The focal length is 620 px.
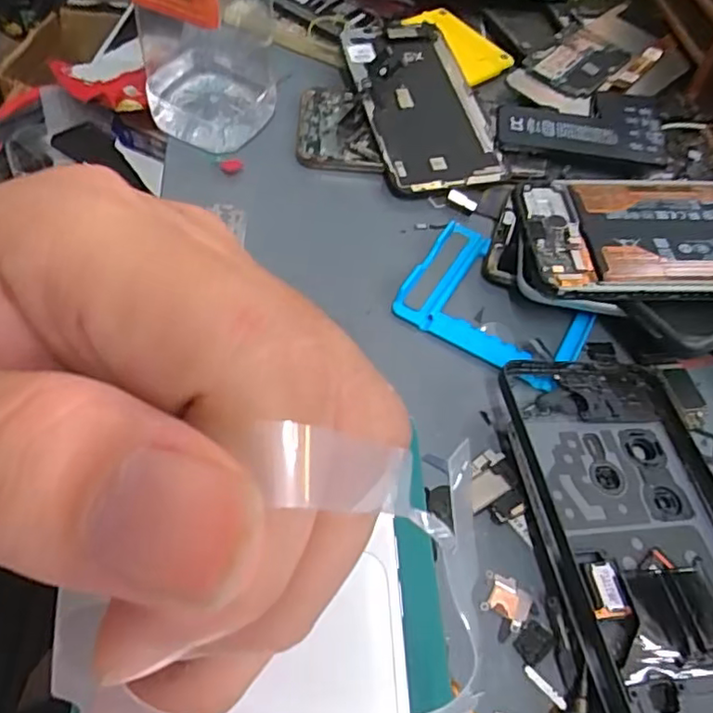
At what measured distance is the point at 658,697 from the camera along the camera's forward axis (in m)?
0.184

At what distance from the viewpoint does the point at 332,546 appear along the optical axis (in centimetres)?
9.2

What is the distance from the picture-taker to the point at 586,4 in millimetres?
440

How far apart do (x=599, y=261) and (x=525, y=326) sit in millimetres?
42

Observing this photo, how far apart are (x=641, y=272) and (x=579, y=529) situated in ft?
0.372

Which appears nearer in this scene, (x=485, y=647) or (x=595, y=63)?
(x=485, y=647)

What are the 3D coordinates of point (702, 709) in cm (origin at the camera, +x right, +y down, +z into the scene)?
(10.4, 10.6, 18.5)

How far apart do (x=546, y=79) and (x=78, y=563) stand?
38.2cm

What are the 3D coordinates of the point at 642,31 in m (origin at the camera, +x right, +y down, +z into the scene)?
(0.189, -0.214, 0.406)

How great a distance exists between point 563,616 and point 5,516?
18.9cm

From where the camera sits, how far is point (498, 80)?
391 mm

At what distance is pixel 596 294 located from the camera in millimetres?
261

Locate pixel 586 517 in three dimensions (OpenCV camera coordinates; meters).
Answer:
(0.084, 0.059, 0.225)

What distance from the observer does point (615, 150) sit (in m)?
0.341

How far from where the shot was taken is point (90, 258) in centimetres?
8.4

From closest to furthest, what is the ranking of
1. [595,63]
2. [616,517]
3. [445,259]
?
[616,517], [445,259], [595,63]

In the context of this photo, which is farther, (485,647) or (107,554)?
(485,647)

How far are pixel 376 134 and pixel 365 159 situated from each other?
0.048 ft

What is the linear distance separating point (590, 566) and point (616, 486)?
0.041m

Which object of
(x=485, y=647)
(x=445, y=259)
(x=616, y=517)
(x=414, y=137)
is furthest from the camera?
(x=414, y=137)

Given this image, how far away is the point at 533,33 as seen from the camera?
1.368ft

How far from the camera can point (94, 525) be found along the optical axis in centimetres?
6.6

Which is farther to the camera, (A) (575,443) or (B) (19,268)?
(A) (575,443)
